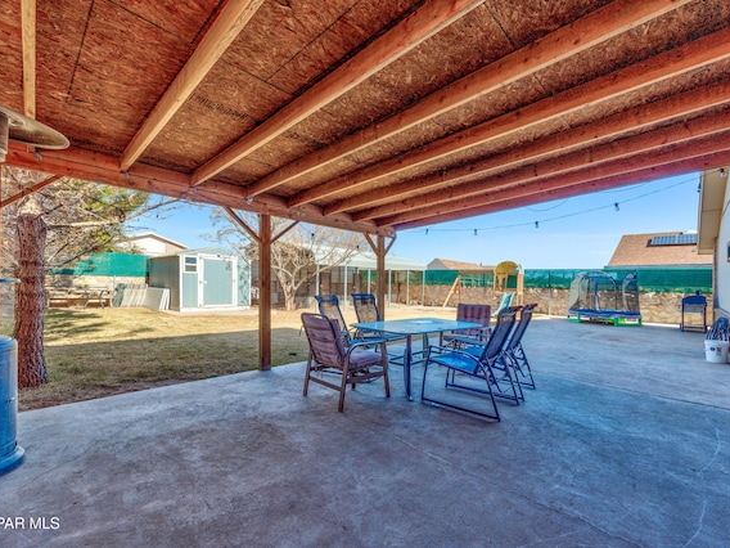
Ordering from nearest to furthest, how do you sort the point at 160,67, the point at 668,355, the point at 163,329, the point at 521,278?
the point at 160,67
the point at 668,355
the point at 163,329
the point at 521,278

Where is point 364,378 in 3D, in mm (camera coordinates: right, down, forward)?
(5, 1035, 3542)

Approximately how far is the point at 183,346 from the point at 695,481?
7123 mm

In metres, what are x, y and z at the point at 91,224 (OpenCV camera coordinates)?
(-3.83, -0.70, 5.26)

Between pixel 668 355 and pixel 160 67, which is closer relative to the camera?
pixel 160 67

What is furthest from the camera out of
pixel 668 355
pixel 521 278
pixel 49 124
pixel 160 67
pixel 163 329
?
pixel 521 278

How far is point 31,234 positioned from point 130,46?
3.59m

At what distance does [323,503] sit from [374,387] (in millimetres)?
2253

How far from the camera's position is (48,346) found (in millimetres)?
6621

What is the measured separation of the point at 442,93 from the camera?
2.43 m

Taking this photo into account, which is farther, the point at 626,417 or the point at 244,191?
the point at 244,191

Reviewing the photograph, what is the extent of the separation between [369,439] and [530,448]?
121 cm

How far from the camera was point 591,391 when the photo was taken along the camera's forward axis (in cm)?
398

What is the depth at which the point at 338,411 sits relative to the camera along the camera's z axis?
3.42 meters

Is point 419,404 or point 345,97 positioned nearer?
point 345,97

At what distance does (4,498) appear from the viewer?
2146 millimetres

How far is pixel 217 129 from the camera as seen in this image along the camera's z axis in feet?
10.5

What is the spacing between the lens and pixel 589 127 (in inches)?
116

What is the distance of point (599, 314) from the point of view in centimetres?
1018

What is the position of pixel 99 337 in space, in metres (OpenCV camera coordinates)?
(-5.32, 1.28, 7.52)

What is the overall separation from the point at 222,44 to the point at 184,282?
1210cm

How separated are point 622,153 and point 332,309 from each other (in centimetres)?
441

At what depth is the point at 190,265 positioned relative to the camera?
12.7m
